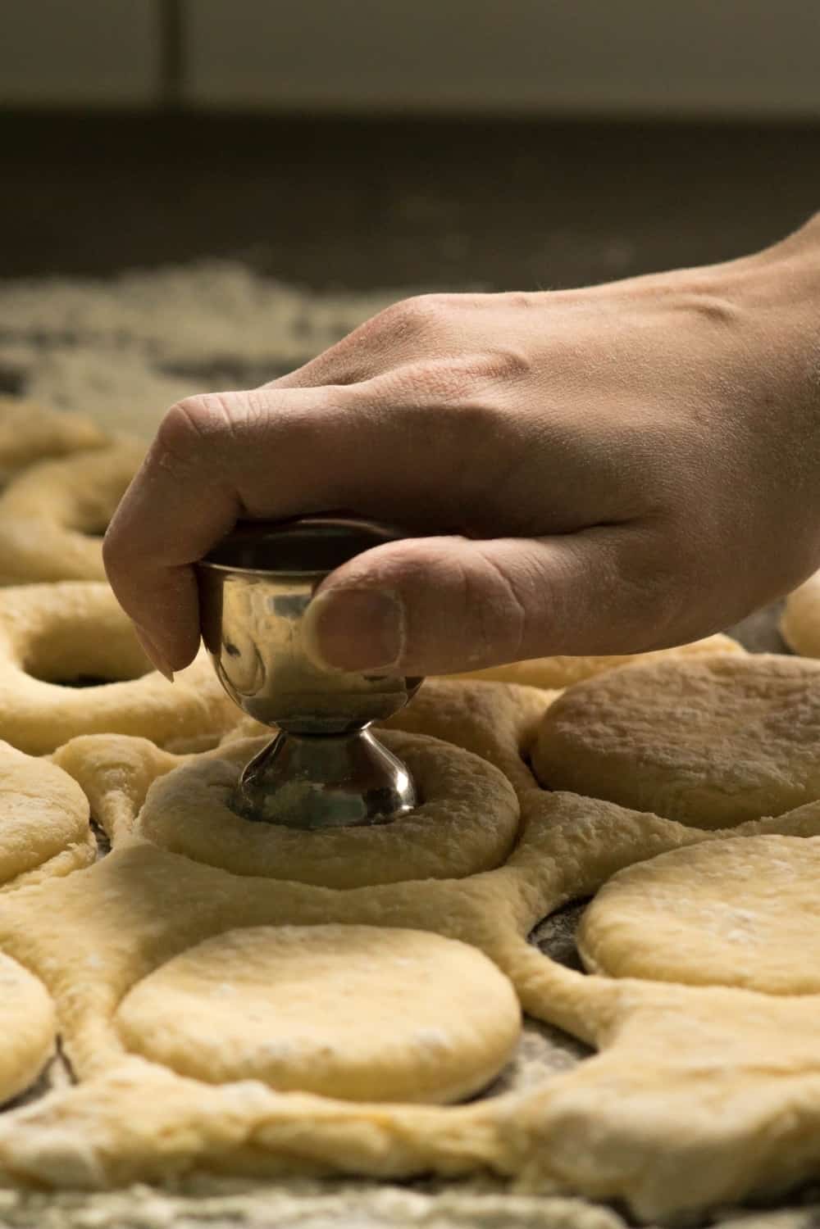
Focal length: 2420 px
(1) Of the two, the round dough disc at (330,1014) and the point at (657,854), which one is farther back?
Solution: point at (657,854)
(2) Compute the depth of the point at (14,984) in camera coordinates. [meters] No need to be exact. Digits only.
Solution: 0.45
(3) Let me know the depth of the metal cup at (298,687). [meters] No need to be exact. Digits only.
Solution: 0.49
